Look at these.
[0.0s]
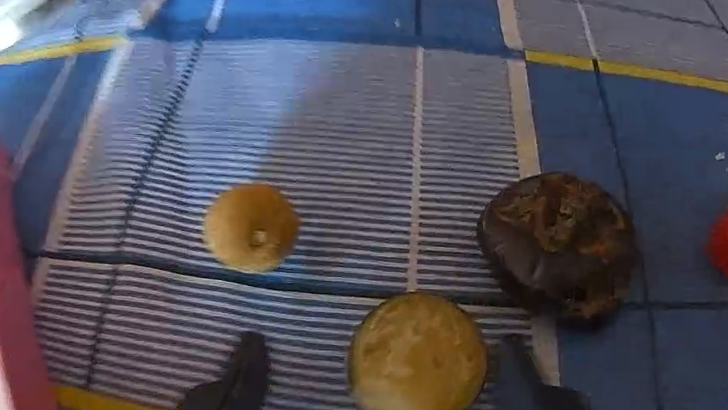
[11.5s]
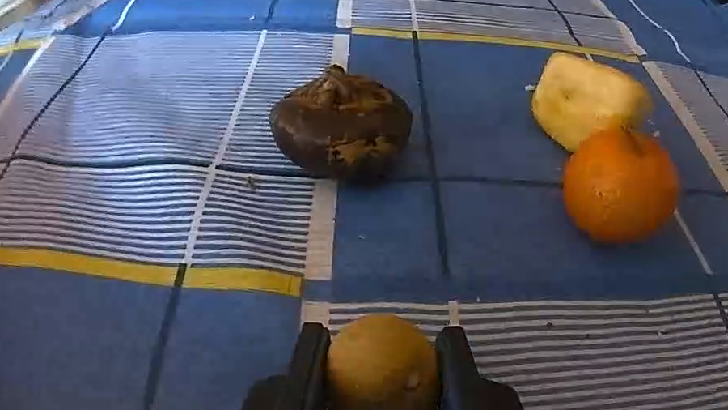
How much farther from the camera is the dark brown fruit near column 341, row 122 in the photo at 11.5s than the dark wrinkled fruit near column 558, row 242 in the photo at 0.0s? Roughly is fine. 30 millimeters
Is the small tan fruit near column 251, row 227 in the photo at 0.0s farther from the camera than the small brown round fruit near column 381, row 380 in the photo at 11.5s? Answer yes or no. yes
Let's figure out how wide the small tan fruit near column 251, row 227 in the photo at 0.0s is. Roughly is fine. 26 millimeters
